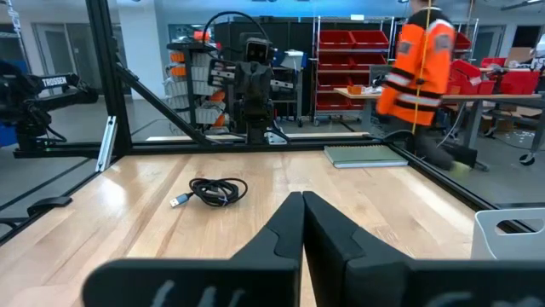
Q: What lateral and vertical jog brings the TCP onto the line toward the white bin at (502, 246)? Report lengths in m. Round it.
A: About 0.25 meters to the right and 0.15 meters down.
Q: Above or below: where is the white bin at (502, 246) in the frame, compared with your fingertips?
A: In the frame, the white bin at (502, 246) is below the fingertips.
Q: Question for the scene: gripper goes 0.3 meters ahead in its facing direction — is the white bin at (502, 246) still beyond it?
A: Nope.
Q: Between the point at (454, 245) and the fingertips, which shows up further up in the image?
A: In the image, the fingertips appear further up.
